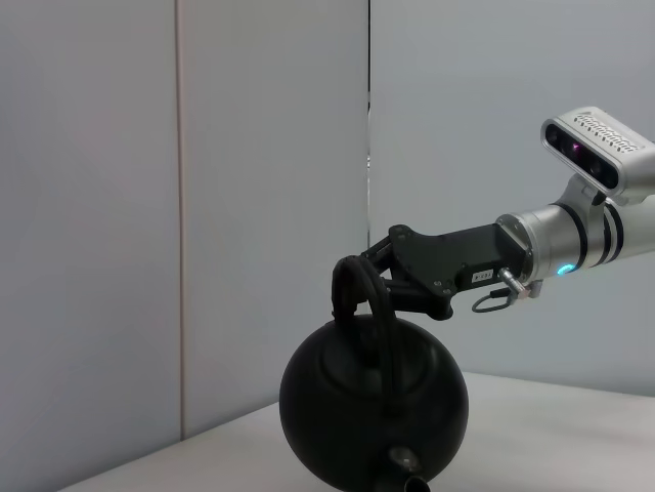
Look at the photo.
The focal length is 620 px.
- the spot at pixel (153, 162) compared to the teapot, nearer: The teapot
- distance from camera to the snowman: No snowman visible
